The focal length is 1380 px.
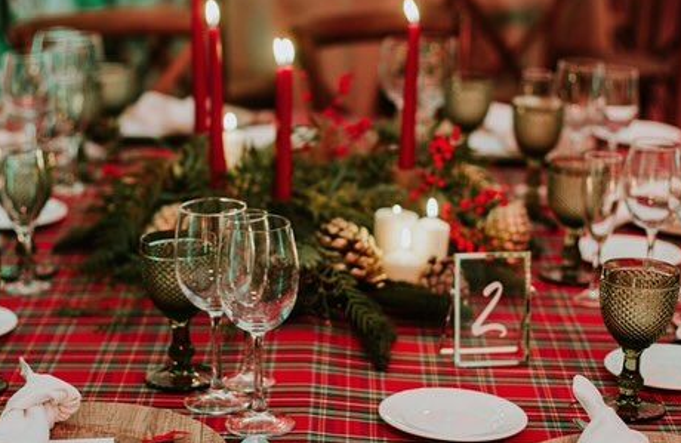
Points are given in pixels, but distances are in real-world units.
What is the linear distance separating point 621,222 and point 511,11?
2694mm

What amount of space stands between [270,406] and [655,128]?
1.58 m

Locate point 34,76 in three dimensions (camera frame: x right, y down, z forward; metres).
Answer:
(-0.57, -0.27, 2.56)

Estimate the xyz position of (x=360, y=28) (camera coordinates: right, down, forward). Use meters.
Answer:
(0.05, -0.48, 3.41)

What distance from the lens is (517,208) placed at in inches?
81.4

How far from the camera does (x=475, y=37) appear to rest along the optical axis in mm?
5101

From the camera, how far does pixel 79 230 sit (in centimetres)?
217

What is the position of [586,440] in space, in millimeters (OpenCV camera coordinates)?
(250, 223, 1399)

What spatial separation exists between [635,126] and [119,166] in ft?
3.58

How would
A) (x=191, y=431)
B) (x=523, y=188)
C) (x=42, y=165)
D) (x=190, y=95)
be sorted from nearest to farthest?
(x=191, y=431), (x=42, y=165), (x=523, y=188), (x=190, y=95)

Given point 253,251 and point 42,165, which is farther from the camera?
point 42,165

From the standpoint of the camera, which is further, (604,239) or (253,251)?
(604,239)

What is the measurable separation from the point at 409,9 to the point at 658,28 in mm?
3849

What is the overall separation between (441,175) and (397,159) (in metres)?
0.09

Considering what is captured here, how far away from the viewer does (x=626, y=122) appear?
254cm

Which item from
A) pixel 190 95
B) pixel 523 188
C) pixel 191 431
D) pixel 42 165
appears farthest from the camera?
pixel 190 95

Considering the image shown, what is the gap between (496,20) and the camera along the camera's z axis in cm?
490

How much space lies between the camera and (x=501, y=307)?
1750 millimetres

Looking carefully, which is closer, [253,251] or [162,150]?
[253,251]

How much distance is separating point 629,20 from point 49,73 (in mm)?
3827

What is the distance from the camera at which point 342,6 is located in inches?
183

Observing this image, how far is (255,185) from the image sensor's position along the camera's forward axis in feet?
6.72

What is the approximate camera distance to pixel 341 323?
1.85 metres
